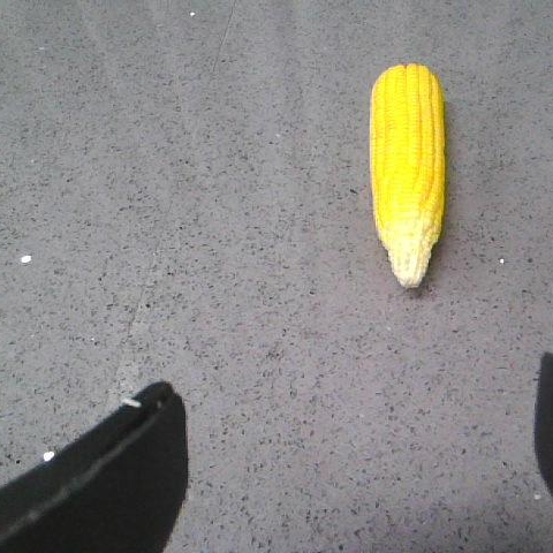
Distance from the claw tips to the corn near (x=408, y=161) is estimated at 9.8 inches.
